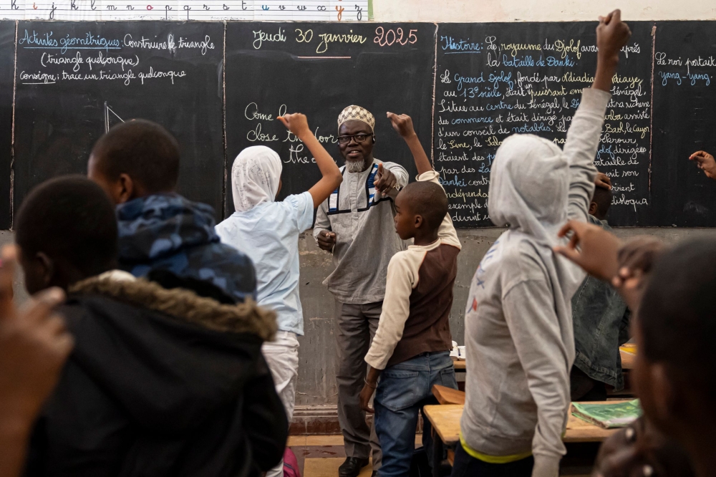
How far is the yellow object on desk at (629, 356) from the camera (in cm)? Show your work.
Edges: (627, 343), (627, 369)
Actual size ≈ 12.6 cm
Apparent size = 369 - 343 = 26 px
Focal length ≈ 620 px
Depth = focal length × actual size / apparent size = 620 × 12.6 / 26 = 300.5 cm
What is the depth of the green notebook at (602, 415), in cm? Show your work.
Edges: (572, 414), (641, 411)
Actual size ≈ 22.3 cm
Apparent size = √((641 - 572)² + (414 - 411)²) = 69 px
Depth = focal length × actual size / apparent size = 620 × 22.3 / 69 = 200.4 cm
